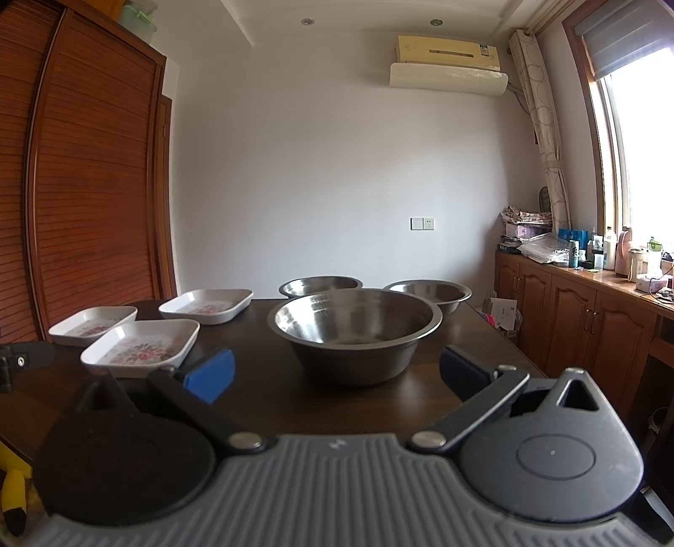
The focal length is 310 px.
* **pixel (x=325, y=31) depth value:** 1.81 meters
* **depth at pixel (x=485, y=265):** 2.12 meters
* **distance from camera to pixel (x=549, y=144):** 1.57 meters
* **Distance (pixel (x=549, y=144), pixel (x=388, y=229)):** 1.31 meters
